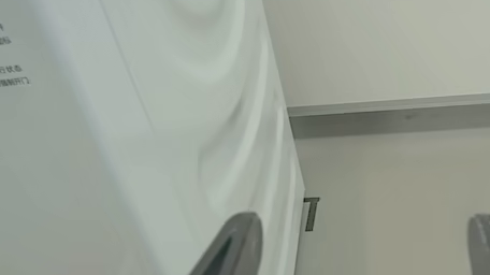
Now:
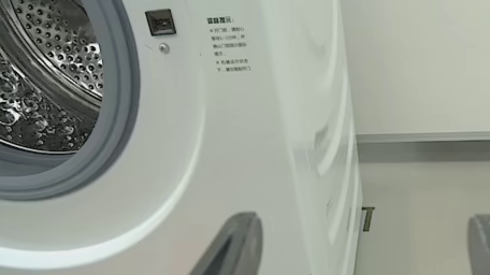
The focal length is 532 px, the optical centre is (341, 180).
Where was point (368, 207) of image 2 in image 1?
[311, 198]
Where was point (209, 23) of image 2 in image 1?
out of view
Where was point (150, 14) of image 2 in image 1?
out of view
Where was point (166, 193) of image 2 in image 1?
out of view
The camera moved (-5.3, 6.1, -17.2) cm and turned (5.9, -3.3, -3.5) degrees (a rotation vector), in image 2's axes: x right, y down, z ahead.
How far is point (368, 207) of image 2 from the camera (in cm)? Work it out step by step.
Same point in image 1: (311, 198)
Lens distortion: small
With the camera's turn undone = (311, 198) rotated by (-5.9, 3.3, 3.5) degrees = (339, 252)
Disparity in y = 252 - 207 = 45 px
Pixels from centre = 252 - 180 = 72 px
Depth = (focal length * move down - pixels from centre * move ahead) / disparity = (532 * 6.1 - 72 * (-17.2)) / 45 = (3245.2 - (-1238.4)) / 45 = 4483.6 / 45 = 99.6 cm
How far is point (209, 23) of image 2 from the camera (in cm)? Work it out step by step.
Same point in image 1: out of view, so can't triangulate
Depth: about 40.7 cm
